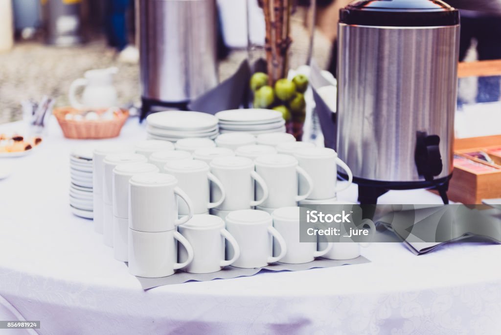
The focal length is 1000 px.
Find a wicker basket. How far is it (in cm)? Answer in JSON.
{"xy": [89, 125], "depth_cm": 272.5}
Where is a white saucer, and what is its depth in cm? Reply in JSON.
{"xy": [180, 132], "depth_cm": 218.2}
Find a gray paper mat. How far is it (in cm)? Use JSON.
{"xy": [242, 272], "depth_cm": 182.6}
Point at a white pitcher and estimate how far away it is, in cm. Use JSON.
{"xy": [95, 89], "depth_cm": 297.1}
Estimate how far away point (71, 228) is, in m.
2.04
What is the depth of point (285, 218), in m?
1.85
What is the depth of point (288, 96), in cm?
249.4
